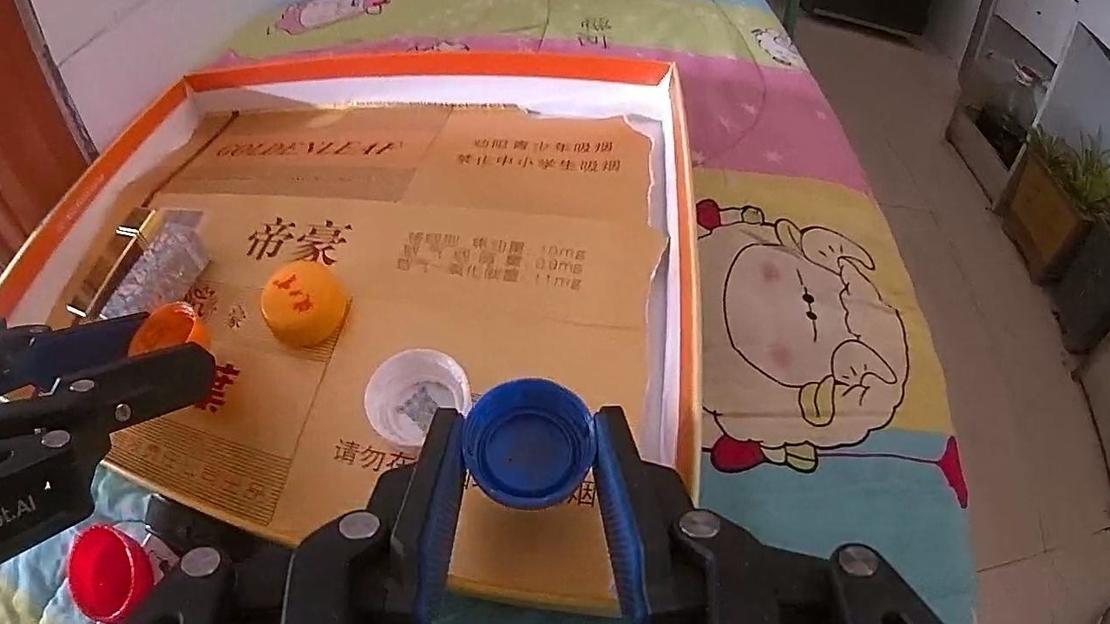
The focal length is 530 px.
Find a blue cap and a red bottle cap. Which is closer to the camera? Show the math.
Blue cap: at (529, 432), depth ~ 12.4 cm
Red bottle cap: at (120, 574), depth ~ 10.2 cm
Comparison: 10.2 < 12.4
Closer: red bottle cap
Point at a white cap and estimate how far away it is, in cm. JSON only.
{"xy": [418, 382], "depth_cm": 15.1}
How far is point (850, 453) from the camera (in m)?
0.14
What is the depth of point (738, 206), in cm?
21.4
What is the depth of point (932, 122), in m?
1.24
